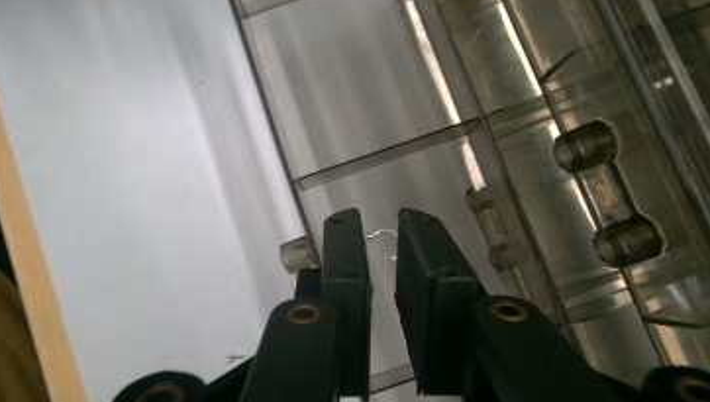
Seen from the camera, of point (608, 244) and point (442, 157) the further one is point (442, 157).
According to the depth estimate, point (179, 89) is 19 centimeters from the camera.
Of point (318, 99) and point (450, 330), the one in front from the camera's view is point (450, 330).
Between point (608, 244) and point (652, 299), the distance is 2 centimeters.
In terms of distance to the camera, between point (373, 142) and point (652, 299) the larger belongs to point (373, 142).
